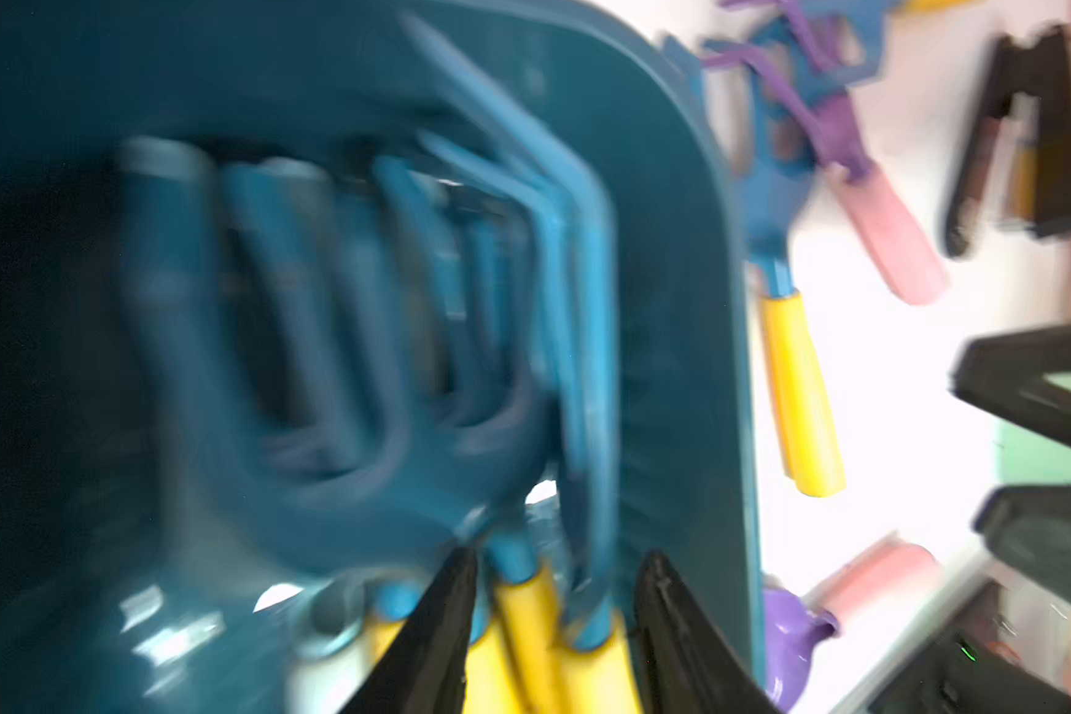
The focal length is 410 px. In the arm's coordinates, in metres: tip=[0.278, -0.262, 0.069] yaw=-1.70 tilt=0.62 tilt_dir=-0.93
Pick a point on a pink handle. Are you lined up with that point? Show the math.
Pink handle: at (898, 244)
Going straight down, the gripper lands at: (483, 488)
Error right in the image: about 0.240 m
Error up in the image: about 0.093 m
Image right, in the arm's axes = (cos(yaw), sin(yaw)) = (cos(-1.70), sin(-1.70)) = (-0.129, -0.992)
Image up, in the arm's axes = (-sin(yaw), cos(yaw)) = (0.992, -0.129)
Move = error right * image right + error up * image up = 0.240 * (-0.129, -0.992) + 0.093 * (0.992, -0.129) = (0.061, -0.250) m
New position = tip + move = (0.278, -0.262) + (0.061, -0.250) = (0.339, -0.512) m
Length of the move = sqrt(0.061^2 + (-0.250)^2) = 0.257 m
Lined up (within 0.02 m)? 0.257 >= 0.02, so no
